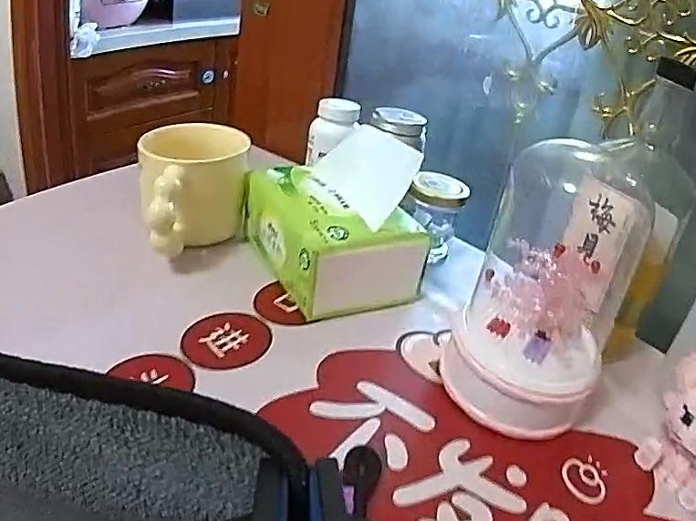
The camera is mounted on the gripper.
Which side of the photo is the yellow mug not on, left or right?

right

Starting from the middle of the photo, should the arm slide right or left to avoid the yellow mug?

right

